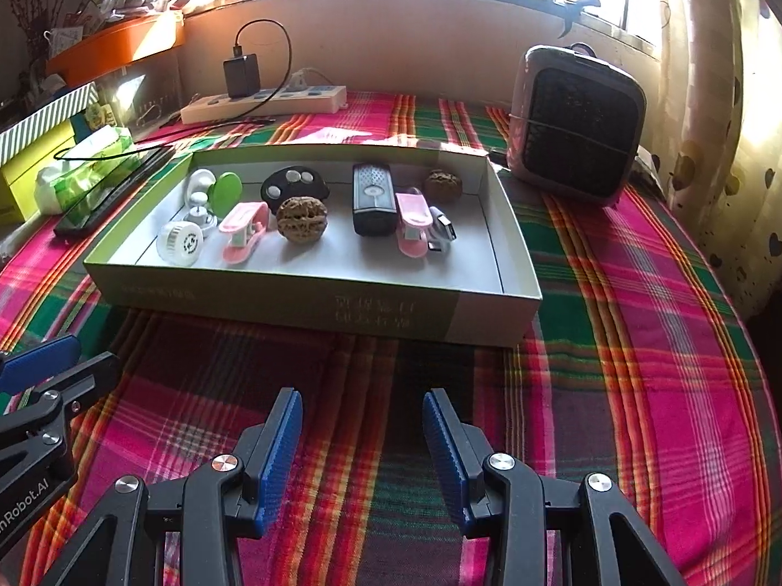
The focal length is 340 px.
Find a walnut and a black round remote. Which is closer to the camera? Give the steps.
Walnut: at (302, 218), depth ~ 19.1 cm
Black round remote: at (294, 188), depth ~ 22.1 cm
Compare the depths: 19.1 < 22.1
Answer: walnut
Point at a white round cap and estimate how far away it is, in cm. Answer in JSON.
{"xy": [180, 240], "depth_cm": 18.1}
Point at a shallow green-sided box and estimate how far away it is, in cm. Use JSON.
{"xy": [307, 309], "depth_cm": 15.4}
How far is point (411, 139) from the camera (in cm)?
32.5
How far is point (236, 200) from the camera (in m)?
0.229
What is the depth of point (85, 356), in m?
0.155
